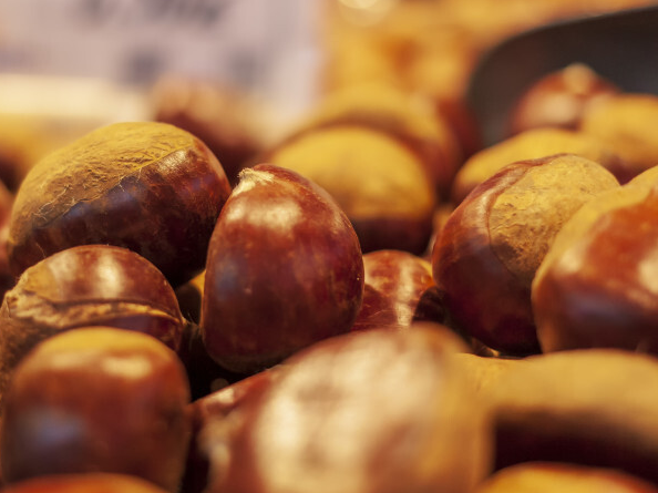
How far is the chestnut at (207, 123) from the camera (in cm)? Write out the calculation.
Opposite edges: (157, 82), (253, 161)
True size ≈ 2.5 cm
Size in the image = √((253 - 157)² + (161 - 82)²) = 124 px
Focal length ≈ 1750 px
Distance = focal length · true size / size in the image = 1750 · 2.5 / 124 = 35.3 cm
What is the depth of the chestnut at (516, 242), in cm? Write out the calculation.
Opposite edges: (575, 155), (483, 344)
True size ≈ 2.7 cm
Size in the image = √((575 - 483)² + (344 - 155)²) = 210 px
Distance = focal length · true size / size in the image = 1750 · 2.7 / 210 = 22.5 cm
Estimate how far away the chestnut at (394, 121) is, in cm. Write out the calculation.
Opposite edges: (322, 101), (462, 159)
True size ≈ 2.9 cm
Size in the image = √((462 - 322)² + (159 - 101)²) = 152 px
Distance = focal length · true size / size in the image = 1750 · 2.9 / 152 = 33.4 cm
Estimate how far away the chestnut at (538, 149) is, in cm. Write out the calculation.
Opposite edges: (451, 195), (615, 158)
True size ≈ 2.7 cm
Size in the image = √((615 - 451)² + (195 - 158)²) = 168 px
Distance = focal length · true size / size in the image = 1750 · 2.7 / 168 = 28.1 cm
